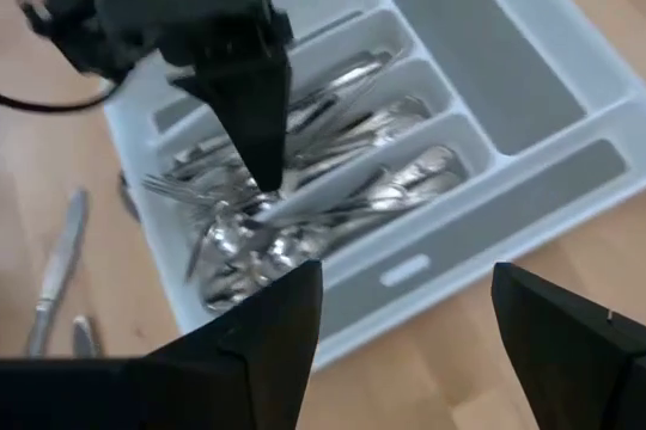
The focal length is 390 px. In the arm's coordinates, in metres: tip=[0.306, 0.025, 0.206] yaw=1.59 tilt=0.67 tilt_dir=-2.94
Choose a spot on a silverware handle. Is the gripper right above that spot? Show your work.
Silverware handle: at (43, 321)
Going straight down, the gripper lands at: (424, 316)
Gap right in the picture: about -0.328 m
Gap up in the picture: about -0.007 m
Picture right, in the arm's axes = (cos(yaw), sin(yaw)) = (cos(1.59), sin(1.59)) = (-0.019, 1.000)
Picture up, in the arm's axes = (-sin(yaw), cos(yaw)) = (-1.000, -0.019)
Move = gap right * picture right + gap up * picture up = -0.328 * (-0.019, 1.000) + (-0.007) * (-1.000, -0.019) = (0.013, -0.328) m
Goal = tip + move = (0.306, 0.025) + (0.013, -0.328) = (0.319, -0.303) m
Distance to move = sqrt(0.013^2 + (-0.328)^2) = 0.328 m
Lined up (within 0.02 m)? 0.328 >= 0.02, so no
